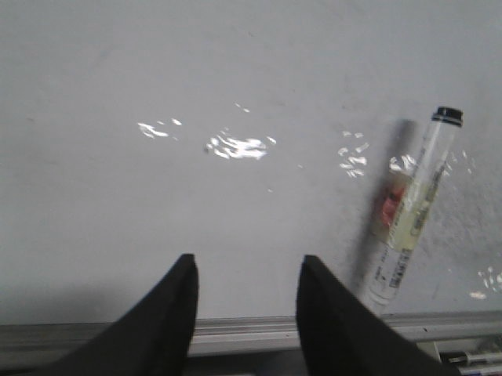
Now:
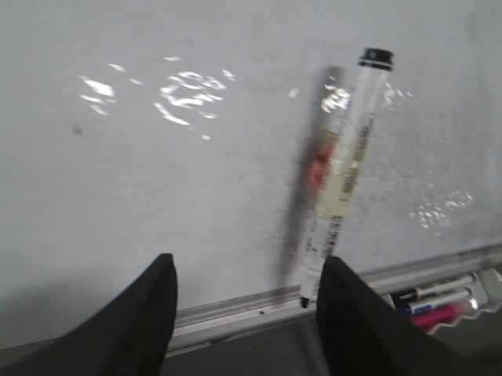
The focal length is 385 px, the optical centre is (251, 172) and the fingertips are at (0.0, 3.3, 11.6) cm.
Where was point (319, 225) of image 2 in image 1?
[390, 256]
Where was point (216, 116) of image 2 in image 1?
[307, 151]
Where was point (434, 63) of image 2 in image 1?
[496, 125]
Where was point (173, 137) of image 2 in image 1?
[273, 164]
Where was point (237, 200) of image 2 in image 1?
[316, 225]
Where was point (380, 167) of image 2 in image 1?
[443, 213]
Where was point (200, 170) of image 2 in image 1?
[290, 194]
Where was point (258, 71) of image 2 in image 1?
[345, 118]
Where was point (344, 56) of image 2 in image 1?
[417, 112]
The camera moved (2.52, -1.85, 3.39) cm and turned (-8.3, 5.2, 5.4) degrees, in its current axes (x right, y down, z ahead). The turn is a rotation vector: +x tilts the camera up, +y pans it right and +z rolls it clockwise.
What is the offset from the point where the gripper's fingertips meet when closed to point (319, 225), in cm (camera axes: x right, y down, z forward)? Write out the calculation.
Same point in image 1: (390, 256)
Lens distortion: small
Without the rotation = (390, 256) rotated by (8.3, -5.2, -5.4) degrees = (354, 186)
Parallax in y = 186 - 225 = -39 px
Pixels from centre = 186 - 172 = 14 px
Depth = (focal length * move down - pixels from centre * move ahead) / parallax = (385 * (-1.85) - 14 * 3.39) / (-39) = (-712.25 - 47.46) / (-39) = -759.71 / (-39) = 19.5 cm
Right of the camera = (x - centre x) * depth / focal length = (319 - 251) * 19.5 / 385 = 3.4 cm
Down from the camera = (y - centre y) * depth / focal length = (225 - 172) * 19.5 / 385 = 2.7 cm
Offset = (right, down, depth) - fingertips = (3.4, 2.7, 19.5) - (0.0, 3.3, 11.6) = (3.4, -0.6, 7.9) cm
Between the fingers? no
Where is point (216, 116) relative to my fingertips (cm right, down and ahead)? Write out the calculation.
Same point in image 1: (307, 151)
Lens distortion: small
Without the rotation = (307, 151) rotated by (8.3, -5.2, -5.4) degrees = (268, 91)
Parallax in x = 268 - 216 = 52 px
Pixels from centre = 268 - 251 = 17 px
Depth = (focal length * move right - pixels from centre * move ahead) / parallax = (385 * 2.52 - 17 * 3.39) / 52 = (970.2 - 57.63) / 52 = 912.57 / 52 = 17.5 cm
Right of the camera = (x - centre x) * depth / focal length = (216 - 251) * 17.5 / 385 = -1.6 cm
Down from the camera = (y - centre y) * depth / focal length = (116 - 172) * 17.5 / 385 = -2.5 cm
Offset = (right, down, depth) - fingertips = (-1.6, -2.5, 17.5) - (0.0, 3.3, 11.6) = (-1.6, -5.8, 5.9) cm
Between the fingers? no
